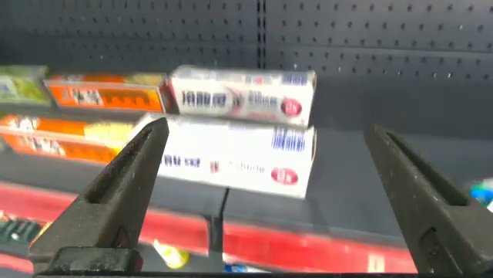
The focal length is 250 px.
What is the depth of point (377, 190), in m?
0.274
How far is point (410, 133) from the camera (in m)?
0.333
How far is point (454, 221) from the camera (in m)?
0.073
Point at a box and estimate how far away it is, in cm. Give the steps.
Position in the image: (266, 96)
Edge pixels: (171, 92), (312, 99)
Span in the image = sqrt((312 - 171)**2 + (99 - 92)**2) = 141 px
Actual span ~ 19.8 cm
Distance = focal length * actual span / span in the image = 250 * 19.8 / 141 = 35.1 cm
